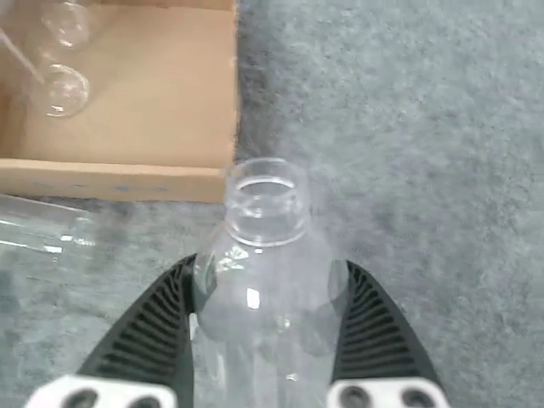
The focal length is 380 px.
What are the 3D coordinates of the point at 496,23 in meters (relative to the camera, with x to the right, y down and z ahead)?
(0.168, -0.141, 0.298)

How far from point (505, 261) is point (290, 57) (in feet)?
0.657

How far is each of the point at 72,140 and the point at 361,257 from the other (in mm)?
203

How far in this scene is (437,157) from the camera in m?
0.263

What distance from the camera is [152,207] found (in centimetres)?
24.3

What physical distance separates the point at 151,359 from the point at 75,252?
17.5 cm

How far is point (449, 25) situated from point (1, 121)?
12.79 inches

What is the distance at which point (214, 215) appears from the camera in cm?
24.4

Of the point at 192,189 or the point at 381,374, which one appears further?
the point at 192,189

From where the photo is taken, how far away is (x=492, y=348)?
232 millimetres

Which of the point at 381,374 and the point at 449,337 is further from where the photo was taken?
the point at 449,337

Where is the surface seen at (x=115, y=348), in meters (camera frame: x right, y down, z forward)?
(-0.037, 0.032, 0.087)

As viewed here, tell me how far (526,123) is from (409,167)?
0.313ft

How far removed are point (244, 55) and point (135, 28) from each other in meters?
0.083

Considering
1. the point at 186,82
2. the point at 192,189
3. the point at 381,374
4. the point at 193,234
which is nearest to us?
the point at 381,374

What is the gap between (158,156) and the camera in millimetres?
252

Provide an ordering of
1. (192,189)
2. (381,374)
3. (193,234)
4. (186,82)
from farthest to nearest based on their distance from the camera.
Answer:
(186,82) → (193,234) → (192,189) → (381,374)

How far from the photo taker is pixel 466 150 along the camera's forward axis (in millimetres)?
265

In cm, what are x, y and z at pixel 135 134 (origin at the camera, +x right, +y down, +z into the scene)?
(-9.7, -4.7, 25.6)

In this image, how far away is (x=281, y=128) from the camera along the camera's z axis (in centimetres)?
26.2

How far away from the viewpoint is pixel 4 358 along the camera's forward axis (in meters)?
0.215

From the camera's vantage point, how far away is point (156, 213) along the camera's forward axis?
24.3cm

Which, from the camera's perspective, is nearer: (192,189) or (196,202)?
(192,189)
